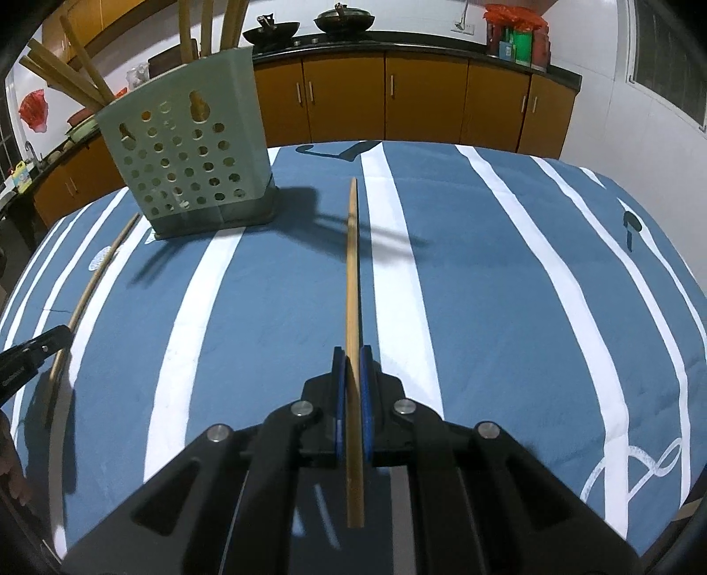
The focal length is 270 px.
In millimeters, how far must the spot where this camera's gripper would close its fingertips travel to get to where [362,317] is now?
33

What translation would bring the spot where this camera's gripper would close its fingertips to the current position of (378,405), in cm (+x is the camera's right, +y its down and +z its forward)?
(0.7, -0.2, -5.4)

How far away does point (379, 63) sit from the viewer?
0.942m

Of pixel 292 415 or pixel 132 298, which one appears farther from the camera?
pixel 132 298

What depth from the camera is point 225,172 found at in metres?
0.178

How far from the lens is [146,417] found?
114 mm

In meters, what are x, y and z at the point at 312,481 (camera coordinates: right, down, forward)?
(-0.018, 0.088, 0.100)

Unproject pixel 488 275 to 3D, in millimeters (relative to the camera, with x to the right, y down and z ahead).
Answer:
(95, -9, 172)

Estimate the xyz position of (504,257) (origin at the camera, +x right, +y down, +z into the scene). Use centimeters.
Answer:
(11.6, -2.4, 18.3)

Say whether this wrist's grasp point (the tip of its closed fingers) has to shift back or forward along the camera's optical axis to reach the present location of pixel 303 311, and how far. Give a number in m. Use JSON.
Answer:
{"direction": "forward", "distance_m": 0.030}

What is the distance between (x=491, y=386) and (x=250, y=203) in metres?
0.215

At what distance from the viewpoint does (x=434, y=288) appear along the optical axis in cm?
16.7

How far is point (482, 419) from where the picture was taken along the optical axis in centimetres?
11.3

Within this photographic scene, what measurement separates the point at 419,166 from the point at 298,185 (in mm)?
135

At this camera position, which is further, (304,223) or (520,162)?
(520,162)

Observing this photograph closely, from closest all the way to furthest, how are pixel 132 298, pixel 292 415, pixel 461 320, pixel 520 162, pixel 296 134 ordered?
pixel 292 415
pixel 461 320
pixel 132 298
pixel 520 162
pixel 296 134

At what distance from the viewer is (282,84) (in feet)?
3.286

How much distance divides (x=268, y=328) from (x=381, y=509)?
4.54 inches

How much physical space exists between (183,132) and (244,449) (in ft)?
0.652

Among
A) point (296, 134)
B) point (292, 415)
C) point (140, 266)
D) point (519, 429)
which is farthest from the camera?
point (296, 134)

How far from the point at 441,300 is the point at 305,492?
131mm

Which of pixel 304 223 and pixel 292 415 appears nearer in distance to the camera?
pixel 292 415

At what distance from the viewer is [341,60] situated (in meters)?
0.927

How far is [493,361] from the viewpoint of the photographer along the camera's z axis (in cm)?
13.3

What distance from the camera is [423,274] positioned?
17.5 cm

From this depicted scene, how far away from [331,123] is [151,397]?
1.402 metres

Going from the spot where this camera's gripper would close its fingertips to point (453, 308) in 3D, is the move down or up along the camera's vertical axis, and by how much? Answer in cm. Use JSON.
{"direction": "up", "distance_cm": 2.4}
